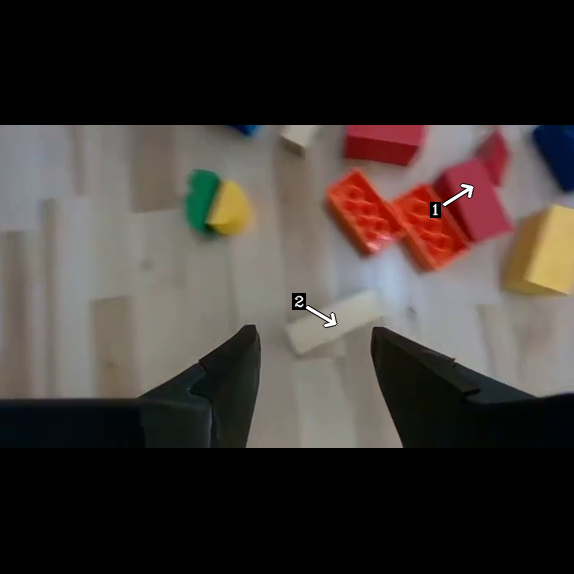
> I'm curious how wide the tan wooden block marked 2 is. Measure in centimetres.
2.7 centimeters.
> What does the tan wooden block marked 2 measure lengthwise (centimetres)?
7.7 centimeters.
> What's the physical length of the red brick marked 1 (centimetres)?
6.1 centimeters.
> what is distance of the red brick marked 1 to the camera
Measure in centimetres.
21.7 centimeters.
